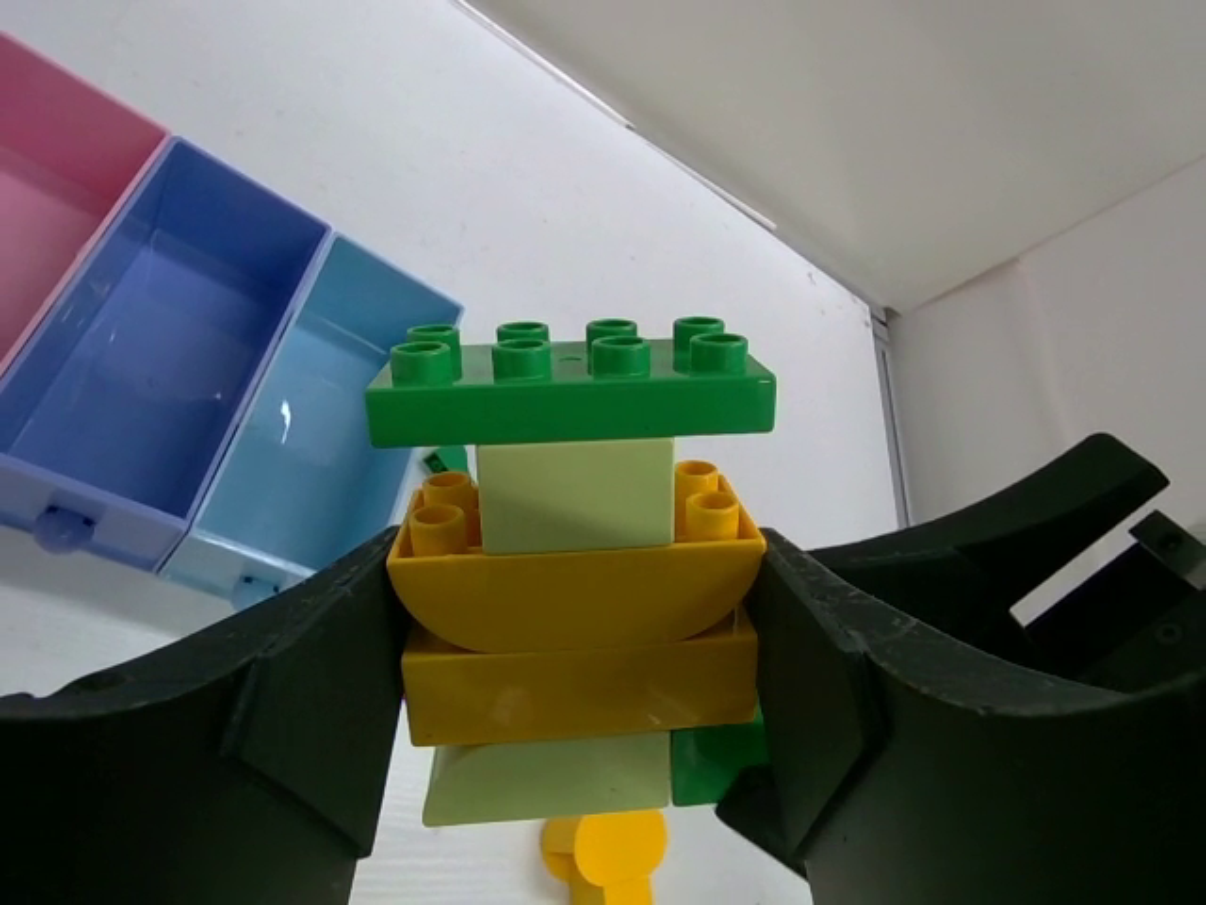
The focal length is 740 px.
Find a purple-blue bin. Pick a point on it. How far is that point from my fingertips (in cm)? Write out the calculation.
Where the fingertips would meet: pixel (579, 543), depth ≈ 14.9 cm
Purple-blue bin: pixel (127, 391), depth ≈ 33.8 cm
Forward = object depth - fingertip depth = 33.8 - 14.9 = 18.9 cm
Right of the fingertips ≈ -21.7 cm
Down from the fingertips ≈ -4.9 cm
Distance = √(forward² + right² + down²) = √(18.9² + (-21.7)² + (-4.9)²) = 29.2 cm
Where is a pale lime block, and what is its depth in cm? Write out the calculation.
Location: (554, 498)
Opposite edges: (480, 500), (674, 492)
Apparent size = √((674 - 480)² + (500 - 492)²) = 194 px
Physical size ≈ 3.1 cm
Distance from the camera = focal length · physical size / apparent size = 740 · 3.1 / 194 = 11.8 cm
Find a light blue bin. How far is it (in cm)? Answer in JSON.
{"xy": [304, 491], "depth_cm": 37.5}
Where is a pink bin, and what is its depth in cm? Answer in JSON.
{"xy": [78, 149], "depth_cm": 33.2}
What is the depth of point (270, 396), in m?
0.381
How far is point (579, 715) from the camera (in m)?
0.131
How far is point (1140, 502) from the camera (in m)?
0.181
